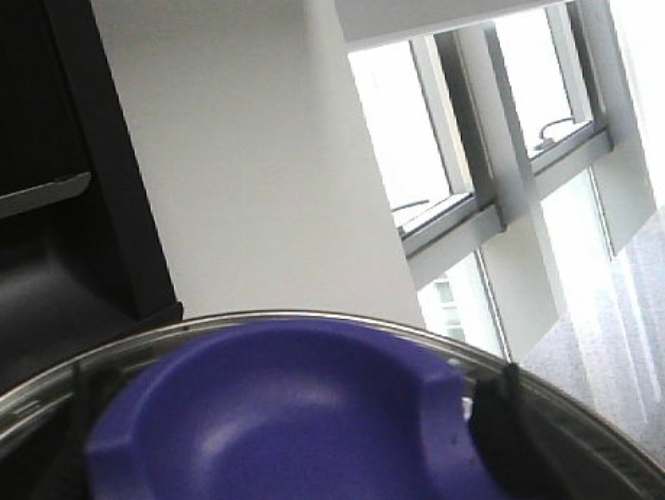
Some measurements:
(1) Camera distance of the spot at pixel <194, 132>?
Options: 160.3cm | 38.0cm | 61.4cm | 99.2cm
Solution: 61.4cm
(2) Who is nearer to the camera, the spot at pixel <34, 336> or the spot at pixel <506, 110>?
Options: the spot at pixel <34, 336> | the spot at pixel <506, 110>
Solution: the spot at pixel <34, 336>
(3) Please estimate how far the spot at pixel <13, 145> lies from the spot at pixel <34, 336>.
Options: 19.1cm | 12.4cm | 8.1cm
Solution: 12.4cm
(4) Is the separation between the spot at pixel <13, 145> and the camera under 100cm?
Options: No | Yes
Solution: Yes
